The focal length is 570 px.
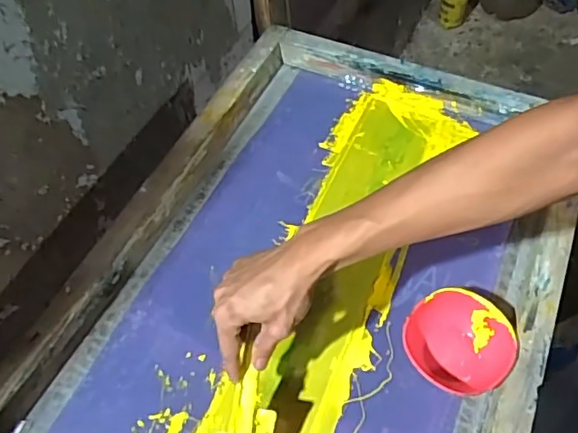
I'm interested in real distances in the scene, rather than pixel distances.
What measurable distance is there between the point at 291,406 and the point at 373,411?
0.088m

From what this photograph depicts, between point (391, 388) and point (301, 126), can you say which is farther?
point (301, 126)

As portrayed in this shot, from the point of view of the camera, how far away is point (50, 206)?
0.924 metres

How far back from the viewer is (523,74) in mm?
2458

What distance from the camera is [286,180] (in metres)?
0.783

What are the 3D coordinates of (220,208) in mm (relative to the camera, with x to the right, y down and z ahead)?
(-90, -11, 767)

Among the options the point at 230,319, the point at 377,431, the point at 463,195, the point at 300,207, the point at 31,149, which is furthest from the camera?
the point at 31,149

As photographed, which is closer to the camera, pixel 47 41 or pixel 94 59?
pixel 47 41

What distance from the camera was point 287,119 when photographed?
0.850 m

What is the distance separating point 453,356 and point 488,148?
11.48 inches

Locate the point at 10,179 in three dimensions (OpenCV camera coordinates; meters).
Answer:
(-0.387, -0.051, 0.828)

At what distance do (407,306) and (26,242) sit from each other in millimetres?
591

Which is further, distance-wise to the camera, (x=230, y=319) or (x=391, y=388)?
(x=391, y=388)

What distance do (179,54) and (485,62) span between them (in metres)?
1.787

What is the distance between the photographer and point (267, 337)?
513 mm

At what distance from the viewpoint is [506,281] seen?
2.231 ft

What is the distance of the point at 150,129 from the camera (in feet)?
3.611

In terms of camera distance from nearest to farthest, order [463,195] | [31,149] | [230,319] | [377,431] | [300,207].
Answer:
[463,195] → [230,319] → [377,431] → [300,207] → [31,149]

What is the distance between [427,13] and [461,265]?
7.062ft

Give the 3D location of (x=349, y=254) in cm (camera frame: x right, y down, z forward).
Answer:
(5.2, 3.2, 47.5)

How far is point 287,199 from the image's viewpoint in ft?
2.523

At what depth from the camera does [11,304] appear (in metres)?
0.938

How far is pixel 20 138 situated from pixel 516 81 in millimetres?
2166
